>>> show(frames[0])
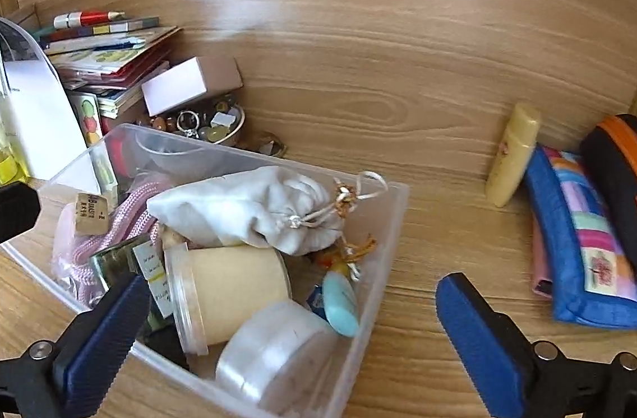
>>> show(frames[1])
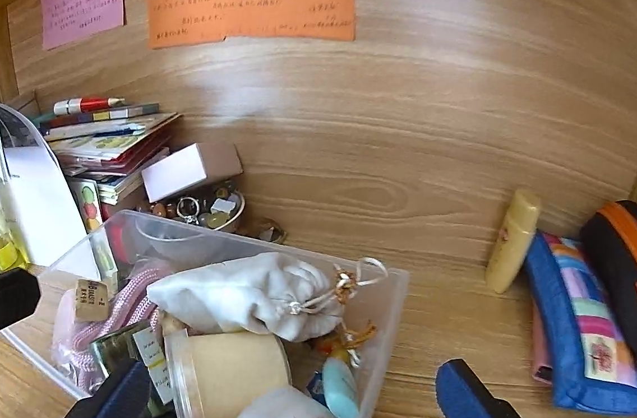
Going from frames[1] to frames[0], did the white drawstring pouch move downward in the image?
no
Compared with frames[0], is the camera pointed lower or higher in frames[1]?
higher
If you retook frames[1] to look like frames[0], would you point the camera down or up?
down
